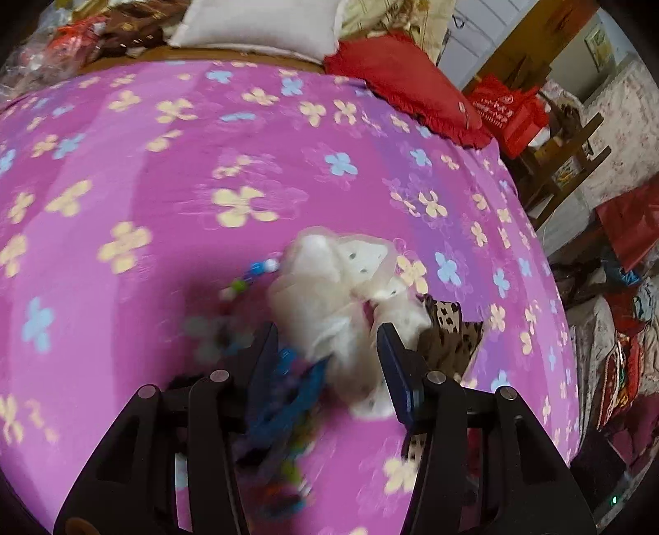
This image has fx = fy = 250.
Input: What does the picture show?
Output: Two black gripper arms reach over a purple floral sheet with a white fabric item, a leopard-print bow and colorful beaded items on it, with cushions and household clutter around the edges.
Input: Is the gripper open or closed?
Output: Open
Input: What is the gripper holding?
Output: Nothing
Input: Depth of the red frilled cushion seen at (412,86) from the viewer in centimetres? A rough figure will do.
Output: 39
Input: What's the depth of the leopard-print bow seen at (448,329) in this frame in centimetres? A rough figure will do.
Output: 18
